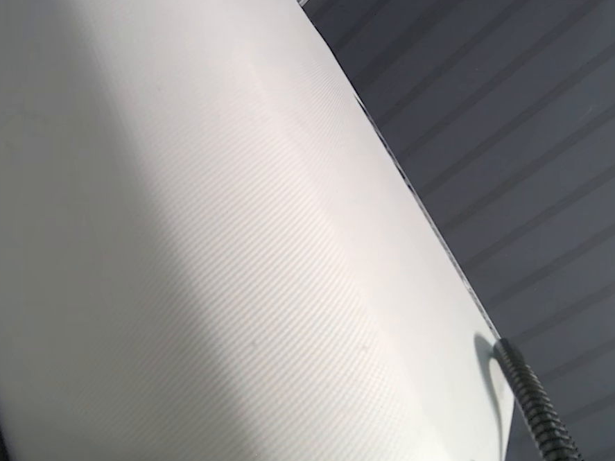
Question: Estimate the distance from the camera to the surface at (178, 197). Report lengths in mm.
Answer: Somewhere near 97 millimetres.

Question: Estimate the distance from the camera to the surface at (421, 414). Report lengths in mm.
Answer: Somewhere near 99 millimetres.

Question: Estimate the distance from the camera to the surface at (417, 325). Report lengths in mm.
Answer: Somewhere near 124 millimetres.

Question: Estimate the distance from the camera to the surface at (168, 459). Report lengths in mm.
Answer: Somewhere near 87 millimetres.

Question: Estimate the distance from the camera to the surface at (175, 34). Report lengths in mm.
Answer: Somewhere near 116 millimetres.

